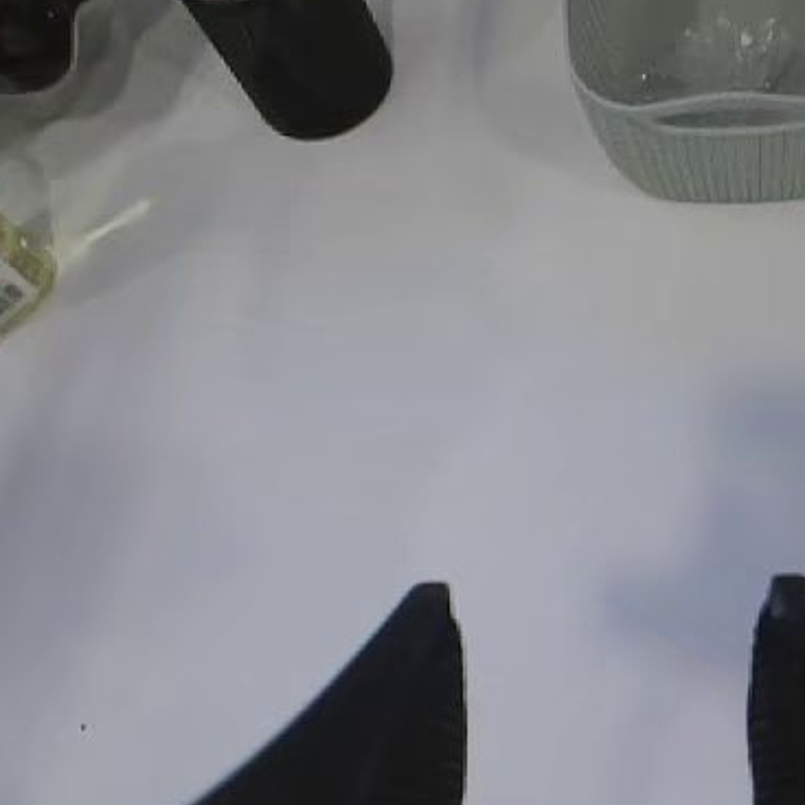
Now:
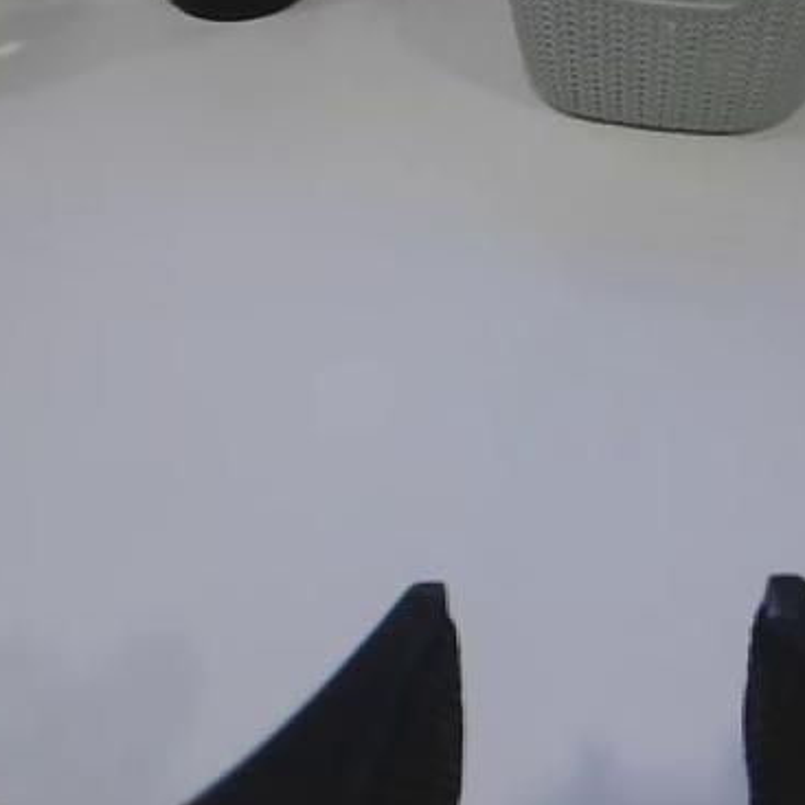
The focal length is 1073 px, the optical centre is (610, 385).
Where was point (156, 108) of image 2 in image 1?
[288, 255]
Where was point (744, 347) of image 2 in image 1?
out of view
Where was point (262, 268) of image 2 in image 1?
[420, 420]
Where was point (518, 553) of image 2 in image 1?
[689, 681]
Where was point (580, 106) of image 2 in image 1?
[669, 195]
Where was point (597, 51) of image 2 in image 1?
[681, 165]
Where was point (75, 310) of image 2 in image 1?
[278, 487]
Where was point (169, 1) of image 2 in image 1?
[265, 123]
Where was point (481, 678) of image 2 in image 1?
[678, 800]
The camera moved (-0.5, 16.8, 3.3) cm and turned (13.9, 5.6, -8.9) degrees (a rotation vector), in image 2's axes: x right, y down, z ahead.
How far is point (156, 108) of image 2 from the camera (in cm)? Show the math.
Match in image 1: (288, 255)
Lens distortion: small
Corrected for the turn = (288, 255) rotated by (-13.9, -5.6, 8.9) degrees = (177, 458)
Disparity in y = 458 - 108 = 350 px
Pixels from centre = 458 - 385 = 73 px
Depth = (focal length * move down - pixels from centre * move ahead) / disparity = (1073 * 16.8 - 73 * 3.3) / 350 = (18026.4 - 240.9) / 350 = 17785.5 / 350 = 50.8 cm
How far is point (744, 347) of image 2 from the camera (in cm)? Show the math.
Match in image 1: out of view, so can't triangulate
Depth by eye ≈ 42.9 cm
